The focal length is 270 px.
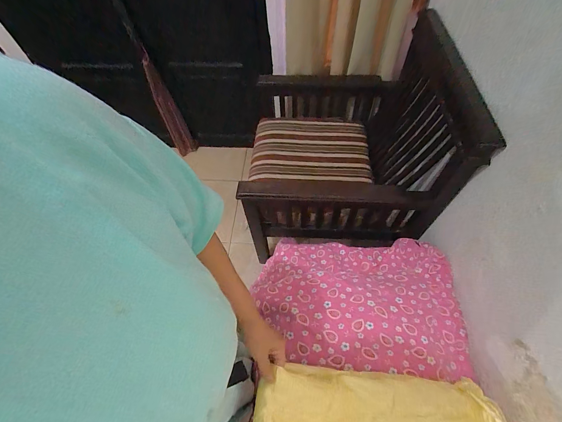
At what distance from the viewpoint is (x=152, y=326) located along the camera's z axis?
198 mm

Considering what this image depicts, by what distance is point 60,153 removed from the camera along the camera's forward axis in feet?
0.522

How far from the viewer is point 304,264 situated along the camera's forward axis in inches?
30.31

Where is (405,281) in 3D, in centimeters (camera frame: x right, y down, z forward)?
(33.5, 18.9, 72.6)

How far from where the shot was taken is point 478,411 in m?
0.494

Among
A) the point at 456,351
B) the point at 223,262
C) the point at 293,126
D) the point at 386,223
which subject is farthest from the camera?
the point at 293,126

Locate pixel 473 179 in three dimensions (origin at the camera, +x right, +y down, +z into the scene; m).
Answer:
(0.502, -0.082, 0.698)

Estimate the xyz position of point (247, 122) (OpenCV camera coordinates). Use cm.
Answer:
(-18.8, -50.3, 155.5)

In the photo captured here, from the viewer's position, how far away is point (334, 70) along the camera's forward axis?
1.318 metres

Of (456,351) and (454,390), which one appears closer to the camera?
(454,390)

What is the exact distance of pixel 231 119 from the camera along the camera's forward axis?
1572 mm

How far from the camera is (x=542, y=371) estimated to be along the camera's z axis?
1.591 feet

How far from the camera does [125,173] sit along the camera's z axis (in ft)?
0.636

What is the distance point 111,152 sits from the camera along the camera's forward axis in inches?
7.29

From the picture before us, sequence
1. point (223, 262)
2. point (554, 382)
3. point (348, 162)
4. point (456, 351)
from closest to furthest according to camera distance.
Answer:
1. point (223, 262)
2. point (554, 382)
3. point (456, 351)
4. point (348, 162)

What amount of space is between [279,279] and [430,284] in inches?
15.93

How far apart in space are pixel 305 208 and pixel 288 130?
1.395 ft

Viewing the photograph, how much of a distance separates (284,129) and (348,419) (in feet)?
3.366

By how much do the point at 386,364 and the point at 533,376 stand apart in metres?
0.259

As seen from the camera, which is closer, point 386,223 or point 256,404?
point 256,404

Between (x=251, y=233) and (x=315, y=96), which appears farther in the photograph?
(x=315, y=96)

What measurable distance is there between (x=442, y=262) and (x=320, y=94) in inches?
32.99

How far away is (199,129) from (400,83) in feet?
3.746
